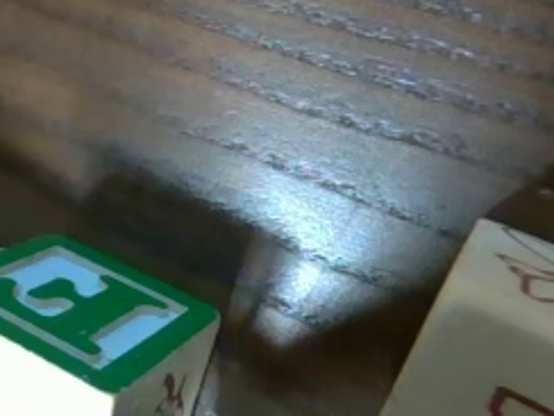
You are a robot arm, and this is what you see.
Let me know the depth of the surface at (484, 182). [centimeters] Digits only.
9
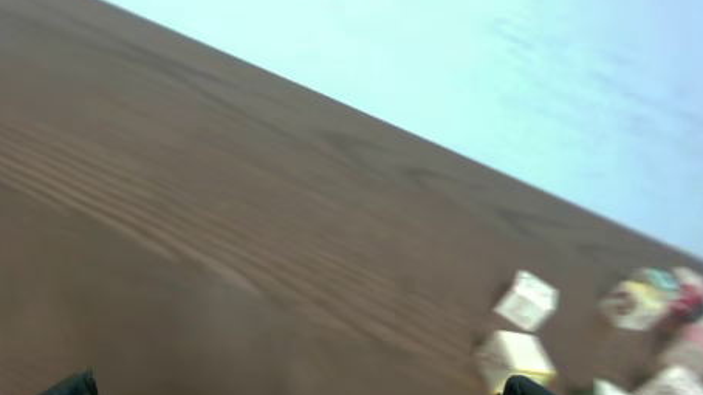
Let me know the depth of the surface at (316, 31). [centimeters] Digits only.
57
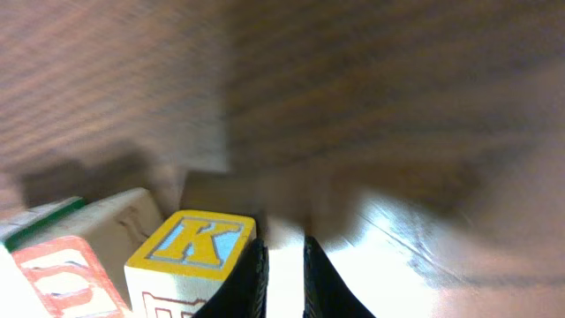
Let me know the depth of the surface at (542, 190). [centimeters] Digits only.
8
